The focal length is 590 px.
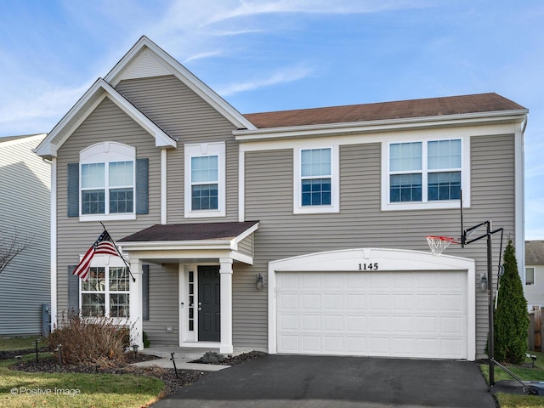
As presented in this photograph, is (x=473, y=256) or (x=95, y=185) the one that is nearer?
(x=473, y=256)

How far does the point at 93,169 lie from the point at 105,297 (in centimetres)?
344

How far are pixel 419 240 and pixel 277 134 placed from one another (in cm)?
422

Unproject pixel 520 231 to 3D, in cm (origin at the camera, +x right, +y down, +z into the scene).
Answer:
(547, 61, 1291)

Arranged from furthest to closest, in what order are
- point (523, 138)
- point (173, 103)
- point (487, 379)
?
point (173, 103) → point (523, 138) → point (487, 379)

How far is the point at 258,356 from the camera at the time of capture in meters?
13.6

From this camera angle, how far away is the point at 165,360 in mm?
12805

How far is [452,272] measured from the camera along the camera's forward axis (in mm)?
13250

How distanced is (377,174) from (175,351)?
6.32 m

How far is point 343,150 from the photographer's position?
14.1m

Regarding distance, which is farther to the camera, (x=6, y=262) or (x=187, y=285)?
(x=6, y=262)

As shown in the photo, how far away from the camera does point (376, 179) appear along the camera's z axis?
45.4 ft

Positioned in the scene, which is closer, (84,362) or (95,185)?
(84,362)

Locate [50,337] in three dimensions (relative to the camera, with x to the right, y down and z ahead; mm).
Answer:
(-4934, 2964, 13078)

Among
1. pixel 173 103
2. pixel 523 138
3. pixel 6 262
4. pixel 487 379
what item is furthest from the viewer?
pixel 6 262

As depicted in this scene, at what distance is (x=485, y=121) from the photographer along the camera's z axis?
13.1m

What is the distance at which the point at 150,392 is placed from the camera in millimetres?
9484

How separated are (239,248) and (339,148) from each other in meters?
3.41

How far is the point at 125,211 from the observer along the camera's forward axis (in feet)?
51.0

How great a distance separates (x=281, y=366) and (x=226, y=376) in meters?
1.51

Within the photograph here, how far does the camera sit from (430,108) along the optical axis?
1465 centimetres

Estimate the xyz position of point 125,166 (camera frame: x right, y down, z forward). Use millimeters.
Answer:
(-3898, -1005, 15602)

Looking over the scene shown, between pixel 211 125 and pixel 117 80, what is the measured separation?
3.25 meters
